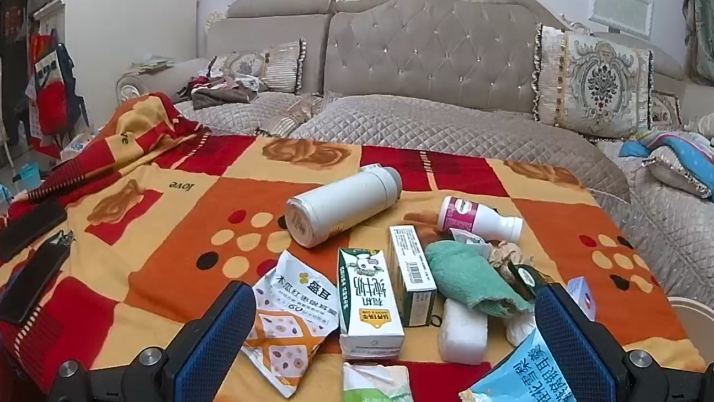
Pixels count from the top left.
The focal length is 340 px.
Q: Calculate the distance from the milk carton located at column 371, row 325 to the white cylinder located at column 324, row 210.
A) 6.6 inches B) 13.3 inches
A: A
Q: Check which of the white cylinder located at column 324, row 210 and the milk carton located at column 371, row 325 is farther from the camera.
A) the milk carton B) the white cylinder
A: B
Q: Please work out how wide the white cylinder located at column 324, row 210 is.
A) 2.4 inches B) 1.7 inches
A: A
